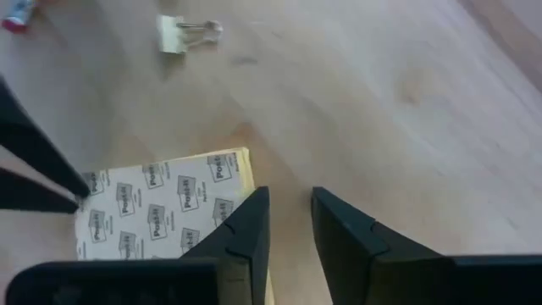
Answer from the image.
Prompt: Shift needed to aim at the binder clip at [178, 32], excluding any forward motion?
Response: To line the gripper up with the binder clip at [178, 32], it should move 2.0 inches to the left and 2.5 inches up.

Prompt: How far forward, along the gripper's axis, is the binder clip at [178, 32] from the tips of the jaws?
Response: The axial distance from the jaws to the binder clip at [178, 32] is 1.4 inches.

